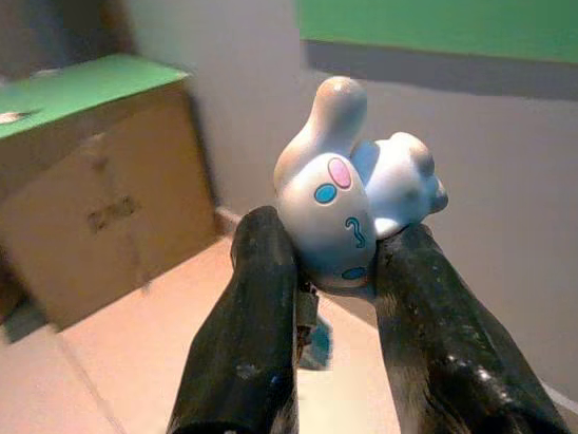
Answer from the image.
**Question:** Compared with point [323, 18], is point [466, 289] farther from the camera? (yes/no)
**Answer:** no

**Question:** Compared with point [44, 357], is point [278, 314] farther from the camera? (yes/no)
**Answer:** no

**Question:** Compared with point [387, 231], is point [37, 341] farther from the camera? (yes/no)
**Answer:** yes

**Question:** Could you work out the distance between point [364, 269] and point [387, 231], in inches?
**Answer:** 0.4

